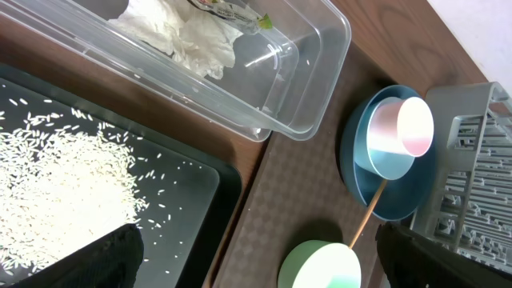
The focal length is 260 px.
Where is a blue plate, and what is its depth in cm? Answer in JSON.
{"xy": [406, 191], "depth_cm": 42.6}
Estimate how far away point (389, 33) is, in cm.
44.4
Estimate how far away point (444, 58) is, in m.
0.530
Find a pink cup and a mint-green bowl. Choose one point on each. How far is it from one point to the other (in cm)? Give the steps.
Pink cup: at (401, 131), depth ≈ 31.9 cm
Mint-green bowl: at (321, 264), depth ≈ 37.3 cm
Difference across the image ≈ 20.7 cm
Depth difference = 37.3 - 31.9 = 5.4 cm
Distance = √(difference across the image² + depth difference²) = √(20.7² + 5.4²) = 21.4 cm
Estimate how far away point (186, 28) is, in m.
0.239
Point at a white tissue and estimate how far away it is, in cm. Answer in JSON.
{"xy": [180, 29], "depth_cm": 23.7}
